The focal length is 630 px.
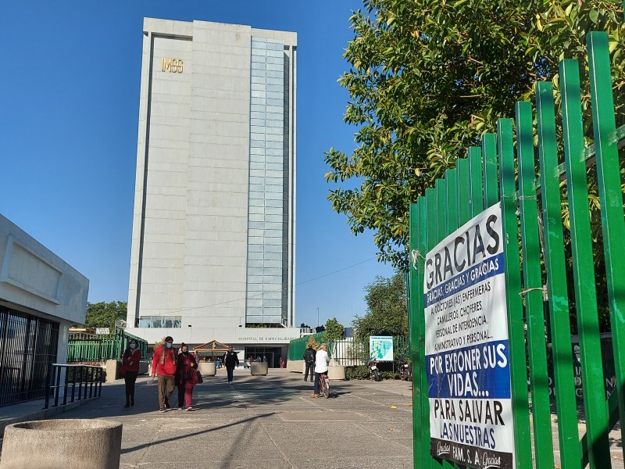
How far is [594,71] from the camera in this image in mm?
2812

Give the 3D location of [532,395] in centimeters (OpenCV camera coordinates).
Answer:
(113, 83, 323)

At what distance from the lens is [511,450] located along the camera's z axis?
3.28 metres

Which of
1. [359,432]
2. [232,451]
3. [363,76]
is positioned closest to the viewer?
[232,451]

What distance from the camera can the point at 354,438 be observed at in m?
10.9

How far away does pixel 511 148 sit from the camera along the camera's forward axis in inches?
141

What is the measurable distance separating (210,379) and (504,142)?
3251 cm

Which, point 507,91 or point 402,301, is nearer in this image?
point 507,91

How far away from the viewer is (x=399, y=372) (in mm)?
31000

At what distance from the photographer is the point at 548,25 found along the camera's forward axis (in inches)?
313

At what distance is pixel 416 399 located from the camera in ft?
15.9

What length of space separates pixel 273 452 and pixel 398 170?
6155 mm

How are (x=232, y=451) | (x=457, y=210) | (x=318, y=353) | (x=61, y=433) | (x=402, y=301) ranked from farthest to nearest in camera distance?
(x=402, y=301) → (x=318, y=353) → (x=232, y=451) → (x=61, y=433) → (x=457, y=210)

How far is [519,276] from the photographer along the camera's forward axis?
11.1ft

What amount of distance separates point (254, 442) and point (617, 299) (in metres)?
8.62

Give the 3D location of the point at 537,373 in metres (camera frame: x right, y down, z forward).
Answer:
(1.13, 0.70, 3.18)

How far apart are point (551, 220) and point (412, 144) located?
9192 mm

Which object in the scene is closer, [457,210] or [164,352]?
[457,210]

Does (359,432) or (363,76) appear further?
(363,76)

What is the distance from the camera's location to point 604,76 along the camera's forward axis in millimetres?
2797

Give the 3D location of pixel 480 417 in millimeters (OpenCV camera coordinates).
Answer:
(958, 1038, 3586)

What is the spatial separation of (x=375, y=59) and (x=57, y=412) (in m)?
11.1

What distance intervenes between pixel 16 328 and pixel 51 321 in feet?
11.6
